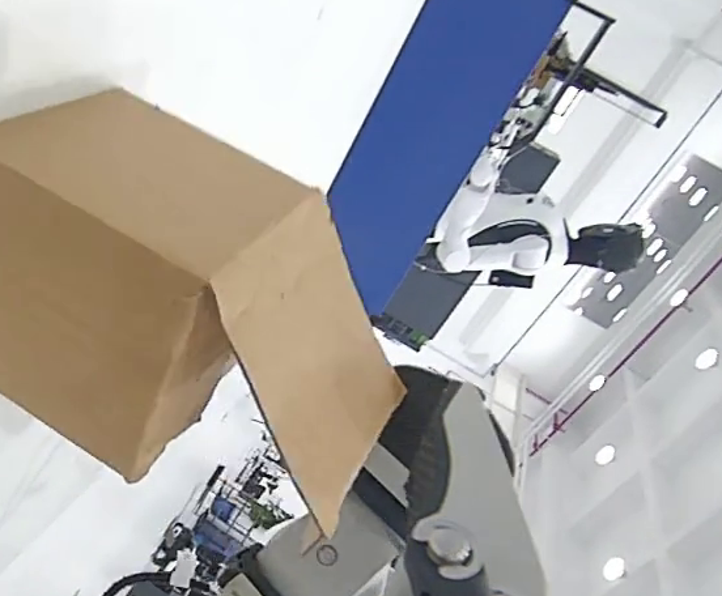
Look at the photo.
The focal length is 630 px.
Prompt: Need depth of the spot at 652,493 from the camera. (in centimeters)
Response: The spot at 652,493 sits about 674.0 centimeters away.

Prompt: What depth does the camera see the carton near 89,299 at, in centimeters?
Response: Depth: 15.5 centimeters.

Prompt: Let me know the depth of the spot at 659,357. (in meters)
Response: The camera is 7.729 meters from the spot at 659,357.

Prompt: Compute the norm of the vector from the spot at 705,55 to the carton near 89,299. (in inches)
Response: I'd say 337.3 inches.

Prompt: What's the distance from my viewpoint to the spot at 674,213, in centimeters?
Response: The camera is 775.1 centimeters from the spot at 674,213.

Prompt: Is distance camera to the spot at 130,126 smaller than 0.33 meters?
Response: yes

